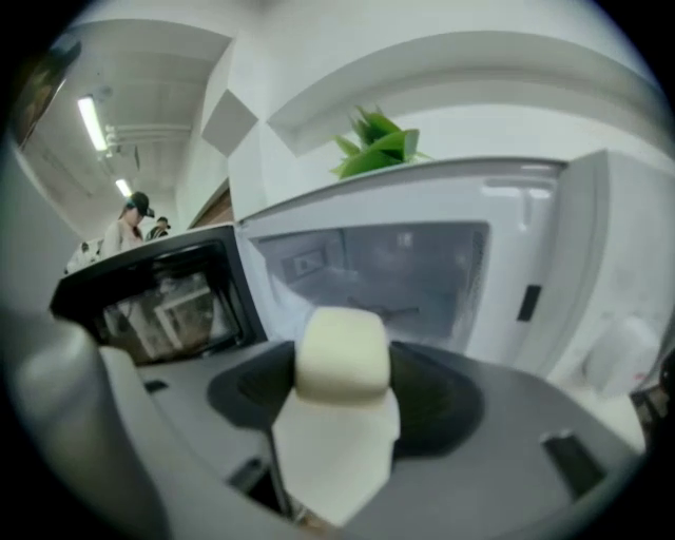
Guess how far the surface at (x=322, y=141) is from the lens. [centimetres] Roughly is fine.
Estimated at 57 cm.

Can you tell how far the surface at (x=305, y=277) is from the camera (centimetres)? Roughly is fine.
It's about 37 cm away.

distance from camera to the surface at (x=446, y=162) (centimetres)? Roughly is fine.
Maybe 6 cm.

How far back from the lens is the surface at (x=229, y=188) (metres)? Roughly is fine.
It's about 1.10 m away.

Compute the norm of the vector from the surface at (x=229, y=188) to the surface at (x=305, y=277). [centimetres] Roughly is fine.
Just about 132 cm.

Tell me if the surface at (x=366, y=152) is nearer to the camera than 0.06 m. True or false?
false

